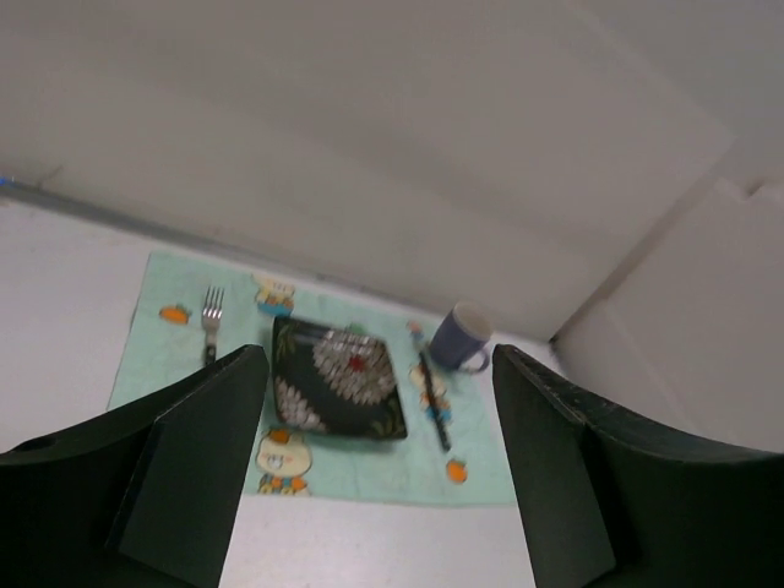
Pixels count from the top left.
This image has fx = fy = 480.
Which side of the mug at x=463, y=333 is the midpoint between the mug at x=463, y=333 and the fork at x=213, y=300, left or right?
left
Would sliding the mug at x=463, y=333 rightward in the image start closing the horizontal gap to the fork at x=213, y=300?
no
